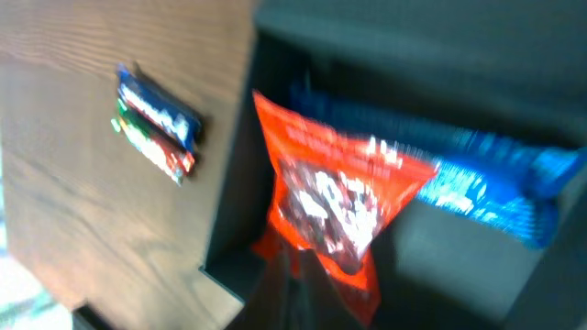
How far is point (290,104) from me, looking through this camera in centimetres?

21.1cm

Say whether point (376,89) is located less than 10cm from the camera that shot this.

No

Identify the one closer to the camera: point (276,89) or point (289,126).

Point (289,126)

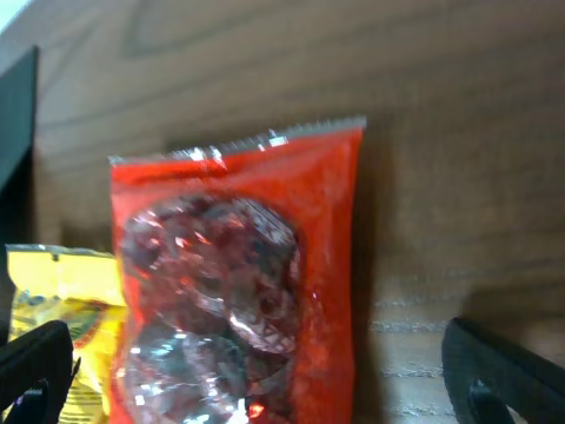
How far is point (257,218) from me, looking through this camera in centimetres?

10.9cm

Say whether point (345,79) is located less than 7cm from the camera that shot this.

No

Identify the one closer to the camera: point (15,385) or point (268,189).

Point (15,385)

